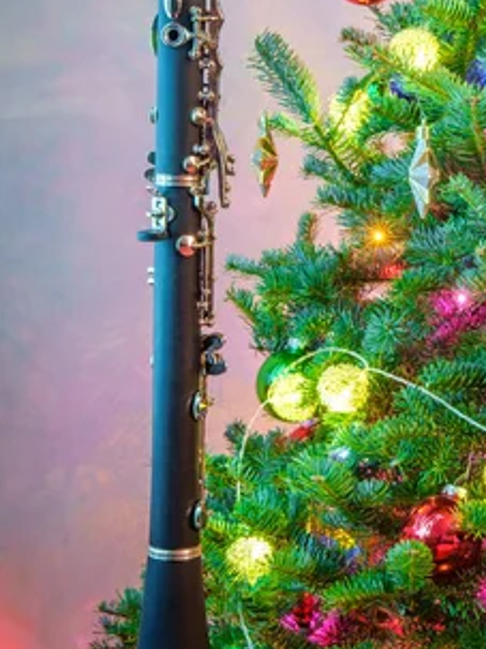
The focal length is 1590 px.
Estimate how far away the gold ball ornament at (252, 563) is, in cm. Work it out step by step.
Edge pixels: (249, 535), (249, 585)
True span ~ 5.1 cm
Span in the image = 585 - 535 = 50 px
Distance = focal length * true span / span in the image = 1590 * 5.1 / 50 = 162.2 cm
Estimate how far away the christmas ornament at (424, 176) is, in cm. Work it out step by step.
Edge pixels: (423, 122), (421, 218)
True span ~ 9.6 cm
Span in the image = sqrt((423 - 421)**2 + (218 - 122)**2) = 96 px
Distance = focal length * true span / span in the image = 1590 * 9.6 / 96 = 159.0 cm
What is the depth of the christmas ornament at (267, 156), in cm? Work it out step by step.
Edge pixels: (265, 114), (265, 197)
True span ~ 8.9 cm
Span in the image = 197 - 114 = 83 px
Distance = focal length * true span / span in the image = 1590 * 8.9 / 83 = 170.5 cm
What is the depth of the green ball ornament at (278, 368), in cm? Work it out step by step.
Edge pixels: (255, 391), (303, 346)
True span ~ 7.6 cm
Span in the image = sqrt((303 - 255)**2 + (391 - 346)**2) = 66 px
Distance = focal length * true span / span in the image = 1590 * 7.6 / 66 = 183.1 cm
